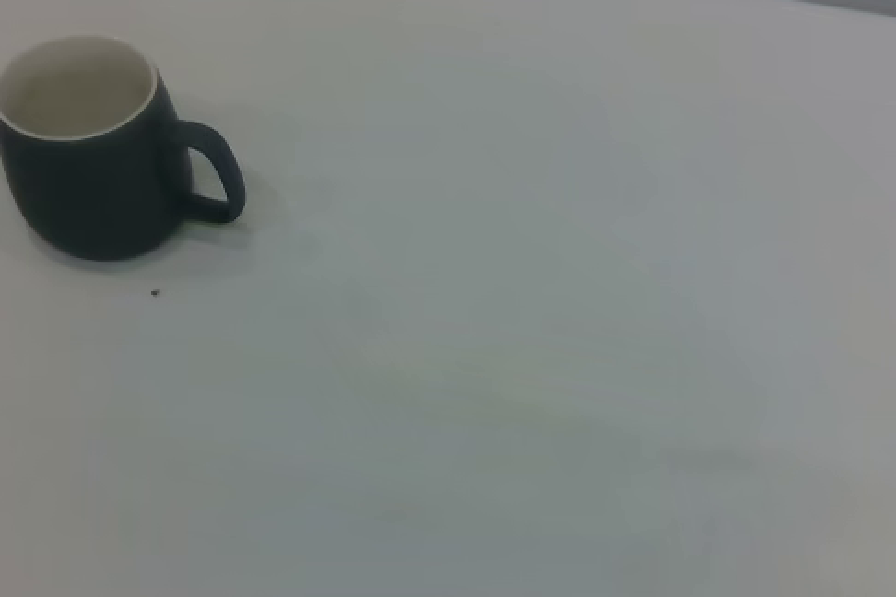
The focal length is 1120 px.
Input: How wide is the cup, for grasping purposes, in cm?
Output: about 9.1 cm
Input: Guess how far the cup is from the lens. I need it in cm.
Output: about 52.8 cm
